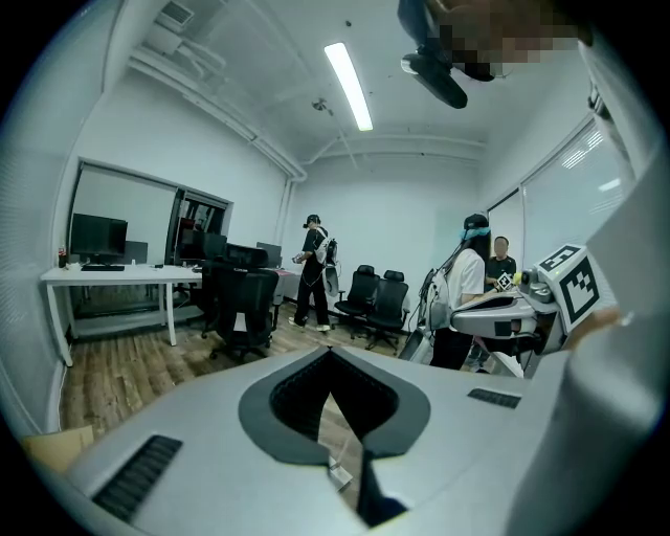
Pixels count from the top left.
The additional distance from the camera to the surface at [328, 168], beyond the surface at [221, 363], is 1.9 m.
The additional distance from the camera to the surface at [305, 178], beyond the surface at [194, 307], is 1.1 m.
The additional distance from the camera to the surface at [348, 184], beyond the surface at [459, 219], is 0.8 m.
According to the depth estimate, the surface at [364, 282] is 2.8 m from the camera.
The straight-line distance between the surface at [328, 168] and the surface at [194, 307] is 3.7 m.
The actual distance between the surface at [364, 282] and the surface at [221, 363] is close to 2.4 m.
